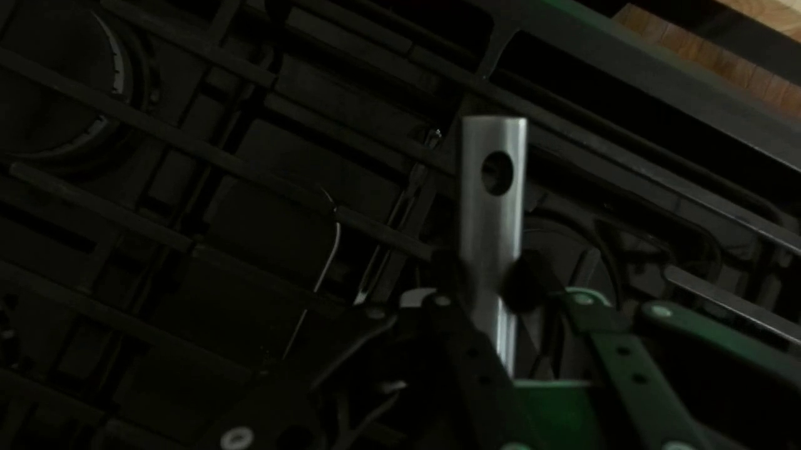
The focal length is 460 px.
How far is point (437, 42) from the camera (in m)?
0.296
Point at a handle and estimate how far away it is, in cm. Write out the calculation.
Location: (494, 206)
Edge pixels: (459, 243), (521, 246)
Span in the image = sqrt((521 - 459)**2 + (246 - 243)**2) = 62 px
Actual span ~ 2.2 cm
Depth = focal length * actual span / span in the image = 460 * 2.2 / 62 = 16.3 cm
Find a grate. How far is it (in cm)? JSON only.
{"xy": [151, 127], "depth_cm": 25.2}
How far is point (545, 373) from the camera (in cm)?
27.5
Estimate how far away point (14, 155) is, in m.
0.281
